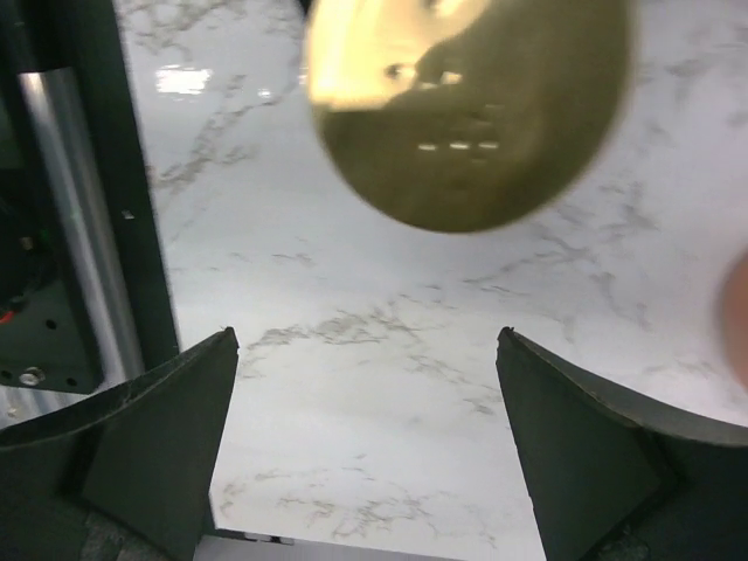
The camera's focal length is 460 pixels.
the round gold lid left-right relation to gripper	right
camera-to-round gold lid distance	11.7 centimeters
